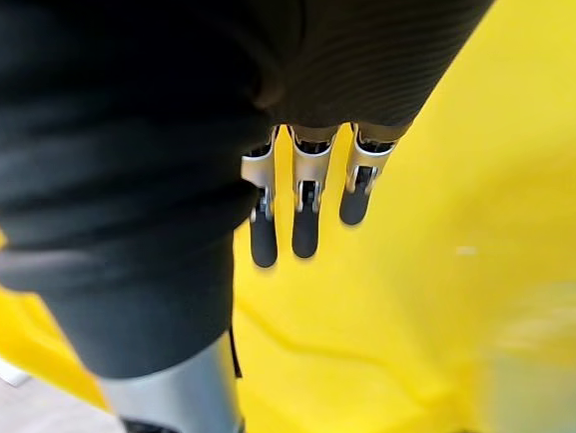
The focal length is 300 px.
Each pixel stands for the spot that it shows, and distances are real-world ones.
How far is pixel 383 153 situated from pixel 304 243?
6.5 centimetres

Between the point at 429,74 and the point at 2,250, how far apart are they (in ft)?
0.305

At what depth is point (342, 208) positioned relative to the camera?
0.509 ft

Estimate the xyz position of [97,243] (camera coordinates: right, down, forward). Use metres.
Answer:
(-0.032, 0.005, 0.050)

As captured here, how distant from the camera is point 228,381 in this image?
0.078m

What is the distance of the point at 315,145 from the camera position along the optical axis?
0.114 meters

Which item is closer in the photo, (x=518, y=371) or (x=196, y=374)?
(x=196, y=374)

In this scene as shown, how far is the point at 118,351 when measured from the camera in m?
0.060

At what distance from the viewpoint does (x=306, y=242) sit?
0.160 m

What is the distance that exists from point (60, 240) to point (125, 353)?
0.027 m

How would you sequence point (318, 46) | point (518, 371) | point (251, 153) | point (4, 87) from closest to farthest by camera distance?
point (4, 87)
point (318, 46)
point (251, 153)
point (518, 371)

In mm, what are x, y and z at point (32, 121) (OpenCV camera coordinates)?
(-34, -12, 39)

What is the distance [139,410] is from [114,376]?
0.035 ft

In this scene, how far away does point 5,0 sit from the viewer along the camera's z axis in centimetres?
3.3

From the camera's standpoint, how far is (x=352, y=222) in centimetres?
15.9

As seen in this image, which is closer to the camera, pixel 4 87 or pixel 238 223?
pixel 4 87

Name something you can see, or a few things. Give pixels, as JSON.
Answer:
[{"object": "yellow underside", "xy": [456, 225]}]

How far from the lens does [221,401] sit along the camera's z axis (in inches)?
2.98
